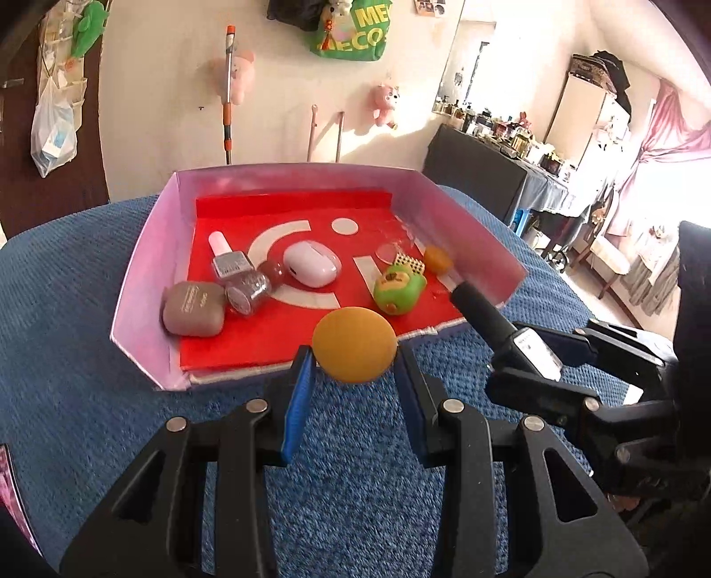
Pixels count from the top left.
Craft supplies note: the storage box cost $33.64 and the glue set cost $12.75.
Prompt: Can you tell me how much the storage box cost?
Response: $33.64

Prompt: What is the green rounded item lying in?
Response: The pink box with a red base

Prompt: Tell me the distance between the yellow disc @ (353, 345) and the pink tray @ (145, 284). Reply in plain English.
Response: In the real scene, the yellow disc @ (353, 345) and the pink tray @ (145, 284) are separated by 0.155 meters, point to point.

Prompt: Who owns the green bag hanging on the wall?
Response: I can't tell from the photo.

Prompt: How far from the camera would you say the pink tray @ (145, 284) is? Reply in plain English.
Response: The depth at the pink tray @ (145, 284) is 0.154 meters.

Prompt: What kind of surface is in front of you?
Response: A blue textured fabric

